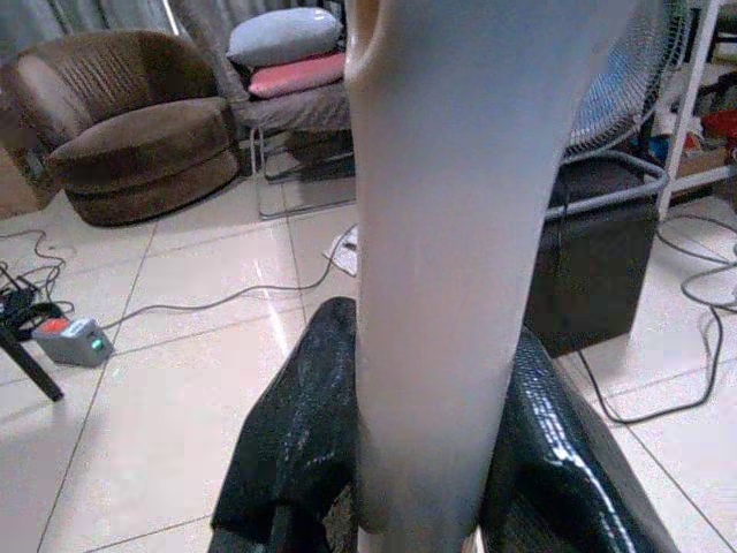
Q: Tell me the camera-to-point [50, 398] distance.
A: 41.9 inches
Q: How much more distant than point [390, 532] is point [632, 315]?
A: 34.5 inches
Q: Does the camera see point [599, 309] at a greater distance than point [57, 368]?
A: nope
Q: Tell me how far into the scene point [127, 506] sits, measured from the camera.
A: 33.1 inches
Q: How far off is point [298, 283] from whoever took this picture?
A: 50.7 inches
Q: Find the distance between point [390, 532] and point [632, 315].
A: 40.2 inches
